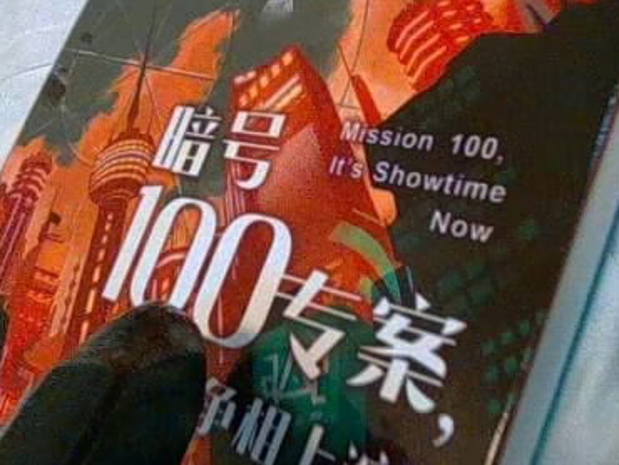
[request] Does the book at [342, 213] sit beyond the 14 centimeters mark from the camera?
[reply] nope
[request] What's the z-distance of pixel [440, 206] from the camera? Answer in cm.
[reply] 9.9 centimeters
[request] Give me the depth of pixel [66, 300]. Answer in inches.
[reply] 5.6 inches
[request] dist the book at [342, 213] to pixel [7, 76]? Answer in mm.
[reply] 150 millimeters
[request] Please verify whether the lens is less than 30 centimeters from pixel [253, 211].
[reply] yep
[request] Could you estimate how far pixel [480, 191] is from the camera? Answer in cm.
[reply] 9.6 centimeters
